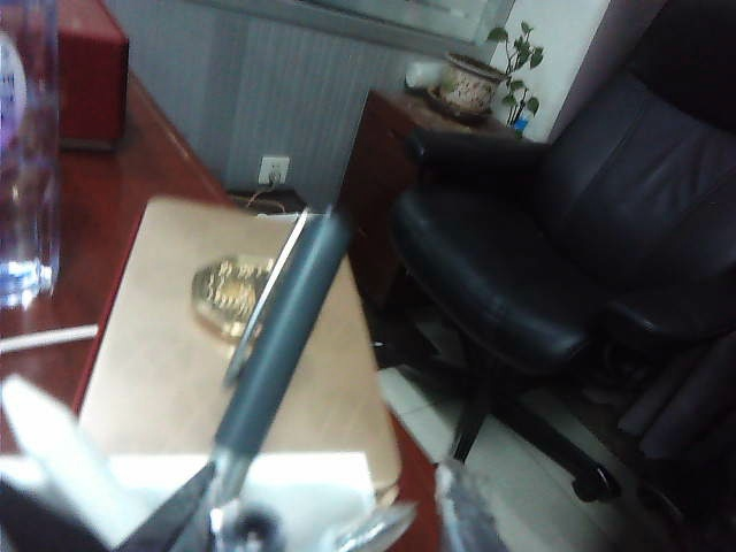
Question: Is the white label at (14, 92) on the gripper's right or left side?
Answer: Left.

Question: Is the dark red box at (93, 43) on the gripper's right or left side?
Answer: Left.

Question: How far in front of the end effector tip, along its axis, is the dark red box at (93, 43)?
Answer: 362 mm.

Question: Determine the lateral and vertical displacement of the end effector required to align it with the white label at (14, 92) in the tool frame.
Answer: Left by 152 mm, up by 39 mm.

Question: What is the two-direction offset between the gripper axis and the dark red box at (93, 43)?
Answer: Left by 207 mm, up by 43 mm.

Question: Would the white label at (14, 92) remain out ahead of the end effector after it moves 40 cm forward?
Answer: No.

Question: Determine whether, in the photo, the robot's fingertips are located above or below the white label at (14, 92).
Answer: Below.

